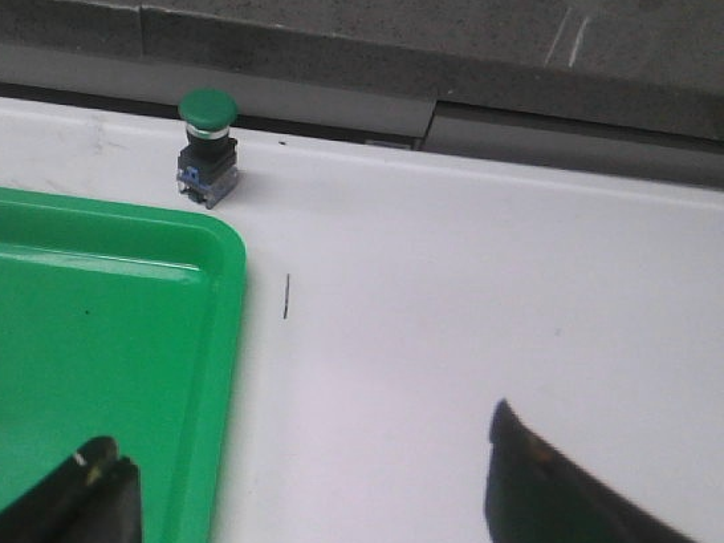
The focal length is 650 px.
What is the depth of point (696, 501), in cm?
38.7
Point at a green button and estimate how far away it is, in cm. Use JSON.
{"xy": [207, 109], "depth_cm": 42.8}
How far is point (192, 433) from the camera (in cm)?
34.4
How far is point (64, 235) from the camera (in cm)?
42.6
